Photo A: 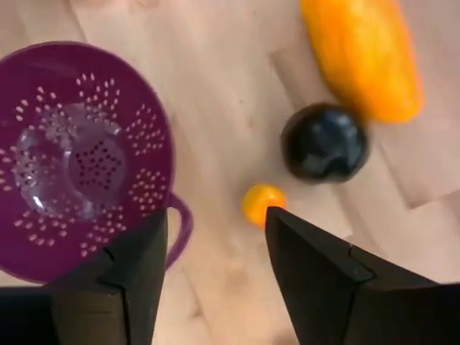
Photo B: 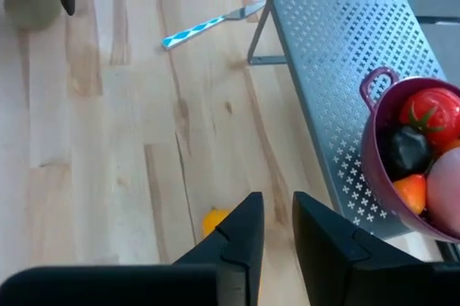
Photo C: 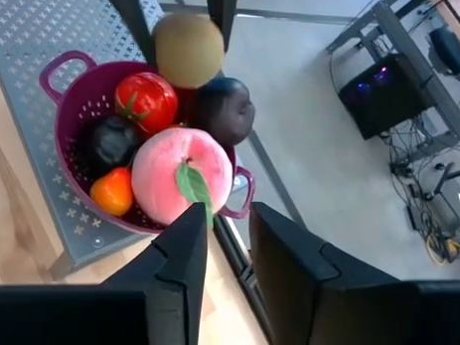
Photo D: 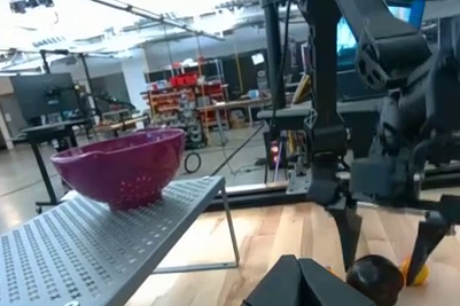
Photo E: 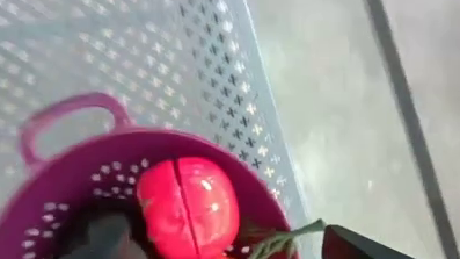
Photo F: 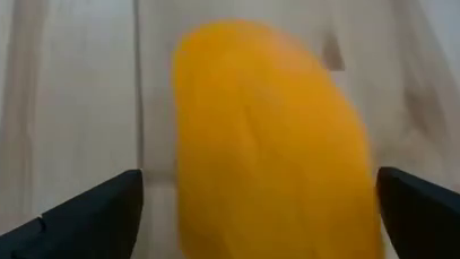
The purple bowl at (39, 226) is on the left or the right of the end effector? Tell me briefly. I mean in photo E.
Hmm, left.
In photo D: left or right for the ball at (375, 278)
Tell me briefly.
Right, no doubt.
